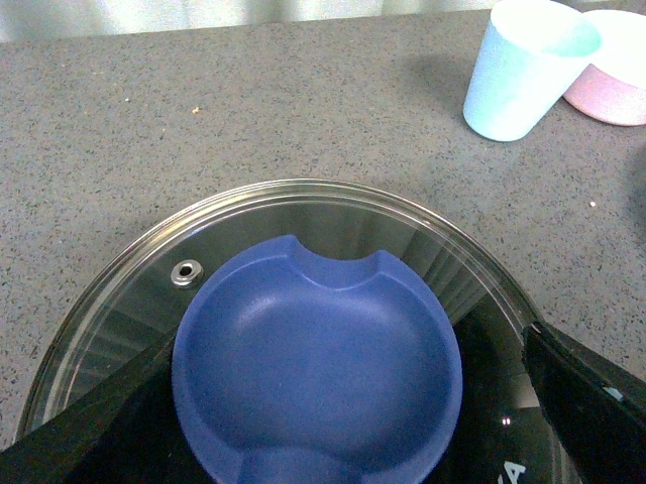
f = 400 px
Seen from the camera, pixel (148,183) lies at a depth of 27 cm.
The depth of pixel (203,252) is 15 cm.
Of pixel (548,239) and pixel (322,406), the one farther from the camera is pixel (548,239).
